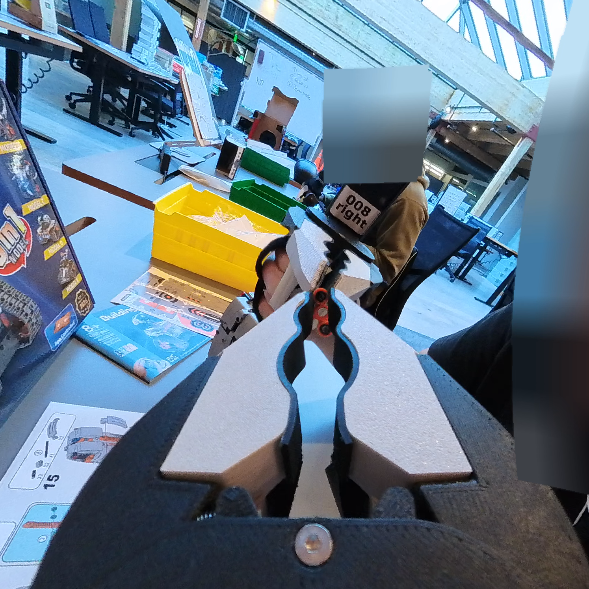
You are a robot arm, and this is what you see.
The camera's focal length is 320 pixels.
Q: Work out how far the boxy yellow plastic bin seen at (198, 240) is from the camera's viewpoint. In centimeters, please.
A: Its depth is about 59.3 centimeters.
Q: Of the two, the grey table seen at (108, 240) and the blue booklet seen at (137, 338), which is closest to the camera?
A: The blue booklet is closer.
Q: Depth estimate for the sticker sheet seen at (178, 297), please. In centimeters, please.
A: The sticker sheet seen at (178, 297) sits about 53.9 centimeters away.
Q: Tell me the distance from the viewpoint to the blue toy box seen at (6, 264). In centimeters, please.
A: Looks like 28.5 centimeters.
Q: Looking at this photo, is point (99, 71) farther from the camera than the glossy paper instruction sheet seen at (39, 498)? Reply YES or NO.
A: YES.
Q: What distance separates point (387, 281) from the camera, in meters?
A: Roughly 1.365 meters.
